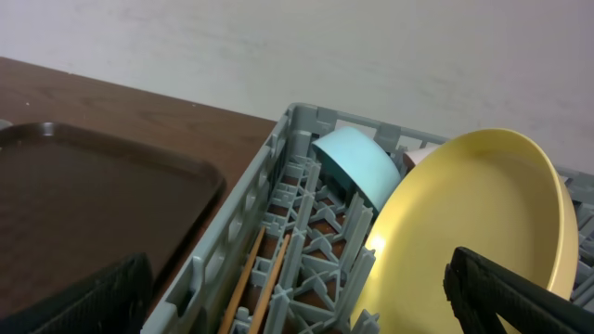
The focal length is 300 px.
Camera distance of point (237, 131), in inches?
21.4 inches, roughly.

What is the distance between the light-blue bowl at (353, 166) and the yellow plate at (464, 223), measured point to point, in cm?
Close to 11.4 centimeters.

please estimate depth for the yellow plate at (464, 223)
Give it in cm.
22.5 centimeters, roughly.

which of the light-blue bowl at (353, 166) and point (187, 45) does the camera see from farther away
Farther: point (187, 45)

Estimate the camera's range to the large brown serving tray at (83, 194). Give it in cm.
It's 33.9 centimeters away.

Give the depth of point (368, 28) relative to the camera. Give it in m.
0.501 meters from the camera.

